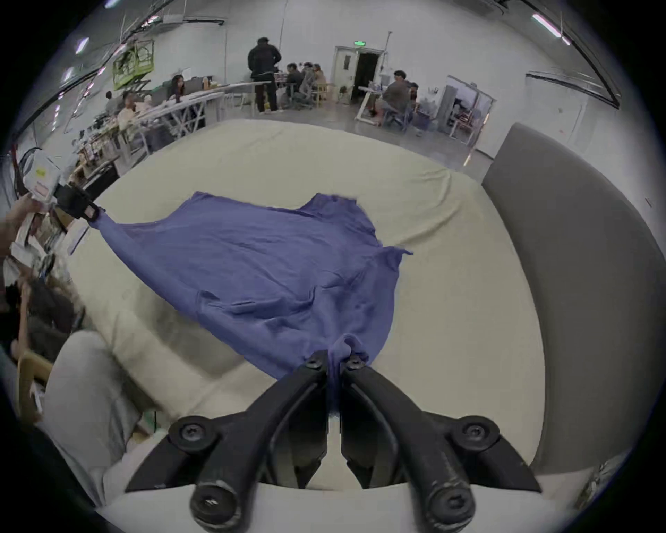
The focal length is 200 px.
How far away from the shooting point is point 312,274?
1.077 feet

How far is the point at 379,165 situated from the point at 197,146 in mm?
936

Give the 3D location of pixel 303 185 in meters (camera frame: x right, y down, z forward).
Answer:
(-0.091, -0.253, 0.578)

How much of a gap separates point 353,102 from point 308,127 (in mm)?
6237

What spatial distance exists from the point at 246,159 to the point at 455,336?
0.890 m

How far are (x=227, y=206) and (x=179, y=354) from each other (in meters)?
0.376

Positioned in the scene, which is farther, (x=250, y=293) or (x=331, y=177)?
(x=331, y=177)

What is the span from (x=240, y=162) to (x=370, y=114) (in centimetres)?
456.9

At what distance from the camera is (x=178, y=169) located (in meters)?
0.599

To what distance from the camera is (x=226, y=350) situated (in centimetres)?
27.3

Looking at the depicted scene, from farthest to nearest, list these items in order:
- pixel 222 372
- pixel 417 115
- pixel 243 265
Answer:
pixel 417 115, pixel 243 265, pixel 222 372

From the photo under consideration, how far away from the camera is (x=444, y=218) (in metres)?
0.588

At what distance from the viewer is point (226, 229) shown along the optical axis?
392 millimetres

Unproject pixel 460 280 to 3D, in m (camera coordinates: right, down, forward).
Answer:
(0.325, 0.036, 0.433)

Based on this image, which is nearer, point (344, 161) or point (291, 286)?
point (291, 286)

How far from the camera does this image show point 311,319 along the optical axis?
0.273 meters

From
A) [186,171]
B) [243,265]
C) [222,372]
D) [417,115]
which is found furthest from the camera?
[417,115]

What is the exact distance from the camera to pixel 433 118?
411.7 cm

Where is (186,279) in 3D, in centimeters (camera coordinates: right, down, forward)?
(-26.3, 2.3, 29.1)

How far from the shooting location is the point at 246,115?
3.067 metres

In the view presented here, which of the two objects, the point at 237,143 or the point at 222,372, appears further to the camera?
the point at 237,143

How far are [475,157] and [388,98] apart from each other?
3.230 metres

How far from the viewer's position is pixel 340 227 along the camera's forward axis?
0.457m
